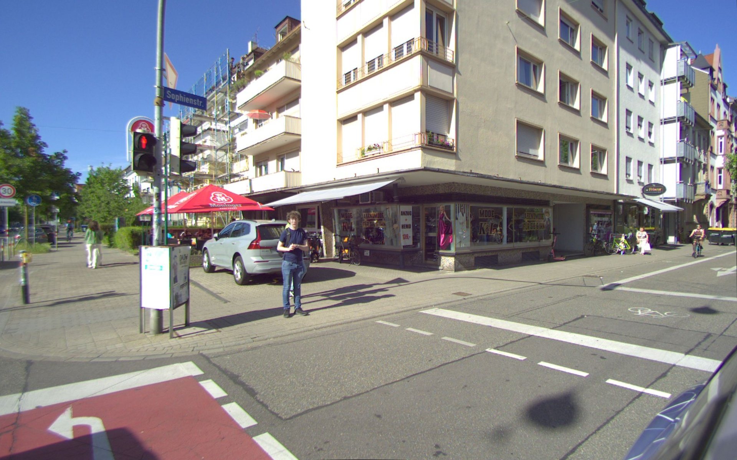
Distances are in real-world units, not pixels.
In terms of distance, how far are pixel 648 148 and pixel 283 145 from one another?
931 inches

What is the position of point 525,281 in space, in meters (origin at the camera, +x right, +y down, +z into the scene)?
(4.44, 1.47, 10.44)

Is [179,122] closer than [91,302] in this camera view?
Yes

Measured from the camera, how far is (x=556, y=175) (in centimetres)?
1687

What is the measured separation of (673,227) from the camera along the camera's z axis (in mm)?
30327

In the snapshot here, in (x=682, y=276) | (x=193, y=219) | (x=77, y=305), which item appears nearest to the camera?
(x=77, y=305)

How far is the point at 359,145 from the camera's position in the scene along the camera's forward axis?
545 inches

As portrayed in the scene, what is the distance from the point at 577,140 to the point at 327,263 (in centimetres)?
1366

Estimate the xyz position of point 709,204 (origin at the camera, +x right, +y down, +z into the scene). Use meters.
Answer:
(33.90, -2.02, 37.36)

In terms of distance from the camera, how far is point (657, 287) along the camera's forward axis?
30.4 feet

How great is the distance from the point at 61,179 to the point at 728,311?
1136 inches

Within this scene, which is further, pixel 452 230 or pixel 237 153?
pixel 237 153

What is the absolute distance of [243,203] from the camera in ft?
52.9

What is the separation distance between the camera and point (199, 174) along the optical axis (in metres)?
26.6

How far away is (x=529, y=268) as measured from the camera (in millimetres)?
13115

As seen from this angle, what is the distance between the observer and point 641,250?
21.7 meters

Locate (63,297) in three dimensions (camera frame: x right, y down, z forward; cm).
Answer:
(-656, 151, 834)

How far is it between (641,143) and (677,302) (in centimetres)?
2150

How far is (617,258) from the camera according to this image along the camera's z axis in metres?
16.9

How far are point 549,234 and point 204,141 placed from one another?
2515 centimetres

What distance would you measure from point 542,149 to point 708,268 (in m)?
6.98

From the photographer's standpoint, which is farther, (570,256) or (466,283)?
(570,256)

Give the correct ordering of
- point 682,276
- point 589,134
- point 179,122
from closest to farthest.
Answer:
point 179,122, point 682,276, point 589,134
